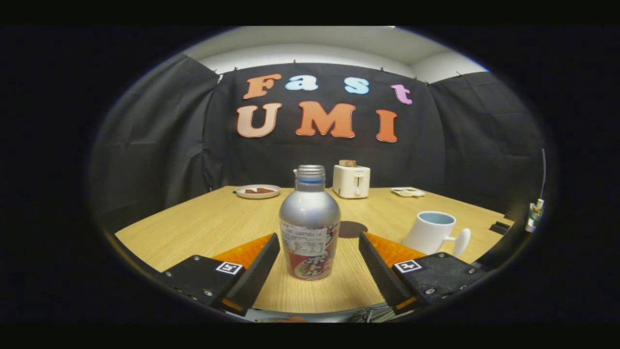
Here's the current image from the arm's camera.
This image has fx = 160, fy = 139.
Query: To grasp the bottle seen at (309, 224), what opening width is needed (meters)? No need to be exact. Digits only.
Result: 0.06
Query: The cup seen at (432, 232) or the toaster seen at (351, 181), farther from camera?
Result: toaster
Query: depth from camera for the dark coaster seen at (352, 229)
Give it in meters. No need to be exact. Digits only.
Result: 0.34
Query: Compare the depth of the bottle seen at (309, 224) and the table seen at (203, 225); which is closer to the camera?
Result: bottle
